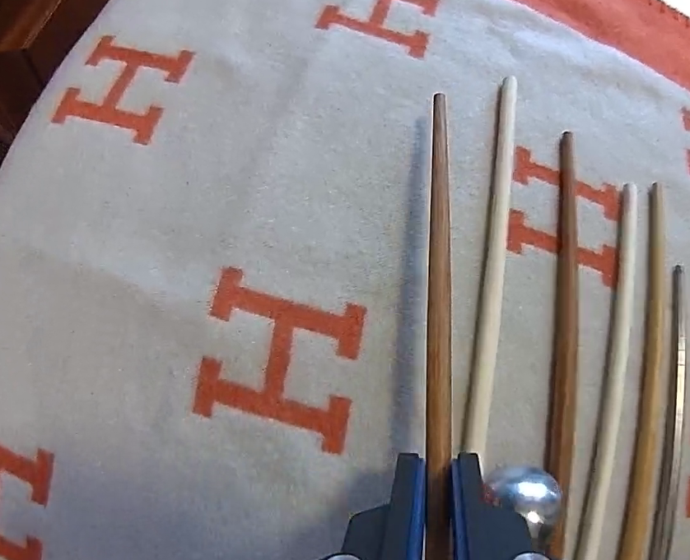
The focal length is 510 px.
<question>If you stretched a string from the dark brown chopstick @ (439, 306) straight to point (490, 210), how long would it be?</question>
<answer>43 mm</answer>
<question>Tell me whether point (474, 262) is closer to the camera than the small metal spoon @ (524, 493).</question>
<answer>no</answer>
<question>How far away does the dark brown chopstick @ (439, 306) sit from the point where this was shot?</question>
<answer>146 mm</answer>
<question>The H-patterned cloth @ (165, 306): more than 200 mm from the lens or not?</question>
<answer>no</answer>
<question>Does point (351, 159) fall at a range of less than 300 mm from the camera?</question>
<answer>yes</answer>
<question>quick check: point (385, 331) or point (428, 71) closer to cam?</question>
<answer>point (385, 331)</answer>
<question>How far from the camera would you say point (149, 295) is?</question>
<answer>146 mm</answer>
